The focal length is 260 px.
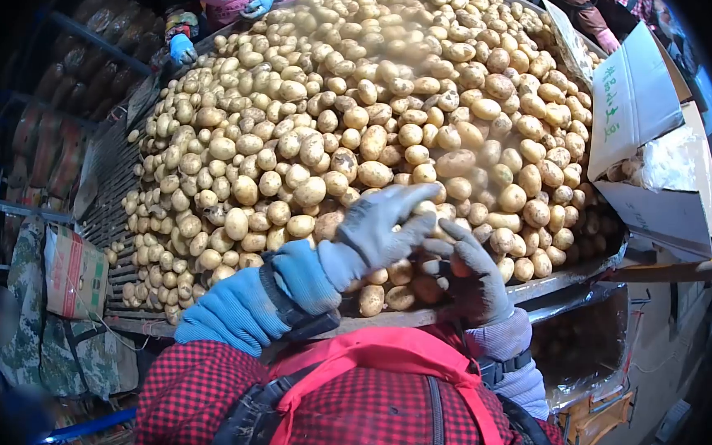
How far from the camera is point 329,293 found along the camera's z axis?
0.880 ft

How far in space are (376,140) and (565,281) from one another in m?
0.452

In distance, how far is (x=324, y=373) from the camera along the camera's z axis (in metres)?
0.175

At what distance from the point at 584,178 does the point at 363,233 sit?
49.5 centimetres

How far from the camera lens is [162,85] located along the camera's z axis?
0.712 metres

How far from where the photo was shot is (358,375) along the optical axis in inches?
13.33

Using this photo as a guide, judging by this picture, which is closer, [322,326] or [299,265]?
[299,265]

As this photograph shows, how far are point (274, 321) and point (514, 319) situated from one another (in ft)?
1.056

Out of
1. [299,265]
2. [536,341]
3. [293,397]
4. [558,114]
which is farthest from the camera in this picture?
[536,341]

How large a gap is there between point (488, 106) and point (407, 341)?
16.22 inches

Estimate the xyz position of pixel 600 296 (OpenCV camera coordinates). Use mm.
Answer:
(521, 144, 330)

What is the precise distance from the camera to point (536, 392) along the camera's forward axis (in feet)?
0.836

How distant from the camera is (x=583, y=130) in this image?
1.166 ft

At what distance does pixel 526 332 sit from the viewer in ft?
0.931

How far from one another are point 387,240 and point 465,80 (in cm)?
37.6

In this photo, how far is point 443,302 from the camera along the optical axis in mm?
393

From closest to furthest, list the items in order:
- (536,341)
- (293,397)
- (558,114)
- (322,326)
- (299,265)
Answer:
(293,397), (299,265), (322,326), (558,114), (536,341)

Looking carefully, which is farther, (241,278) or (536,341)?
(536,341)

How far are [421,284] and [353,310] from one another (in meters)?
0.146

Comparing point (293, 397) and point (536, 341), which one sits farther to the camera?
point (536, 341)

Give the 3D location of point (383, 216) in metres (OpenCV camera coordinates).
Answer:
(0.030, -0.006, 0.277)

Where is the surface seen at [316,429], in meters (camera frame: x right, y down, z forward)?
(-0.035, 0.183, 0.168)

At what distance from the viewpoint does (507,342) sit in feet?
0.922
